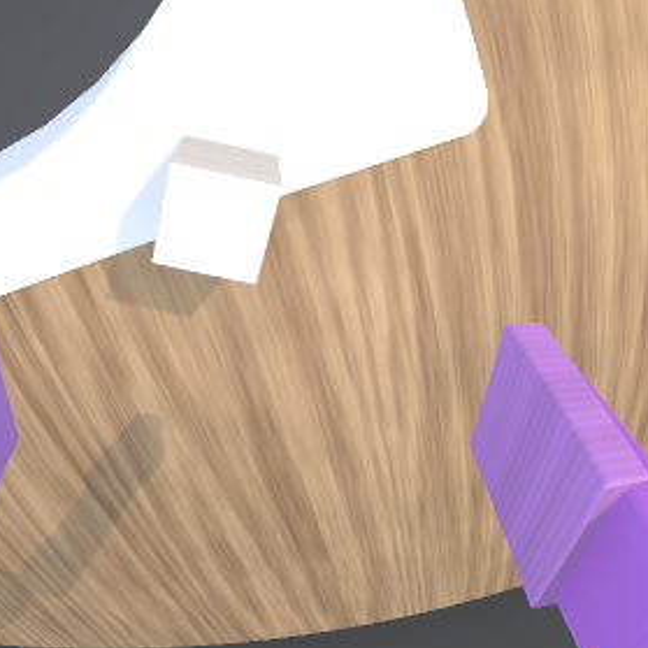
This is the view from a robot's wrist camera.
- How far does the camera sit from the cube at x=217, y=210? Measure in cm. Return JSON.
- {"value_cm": 15.8}
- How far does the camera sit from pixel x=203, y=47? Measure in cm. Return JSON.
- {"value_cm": 16.1}
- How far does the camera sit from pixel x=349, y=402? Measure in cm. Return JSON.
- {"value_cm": 24.8}
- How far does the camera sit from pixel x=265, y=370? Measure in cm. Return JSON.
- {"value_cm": 23.4}
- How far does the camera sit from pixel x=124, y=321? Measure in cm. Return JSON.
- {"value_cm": 21.5}
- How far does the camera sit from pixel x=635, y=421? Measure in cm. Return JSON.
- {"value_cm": 28.0}
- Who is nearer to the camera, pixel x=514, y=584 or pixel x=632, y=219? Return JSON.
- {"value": "pixel x=632, y=219"}
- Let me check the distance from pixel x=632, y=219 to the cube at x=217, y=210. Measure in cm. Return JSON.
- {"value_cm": 16.9}
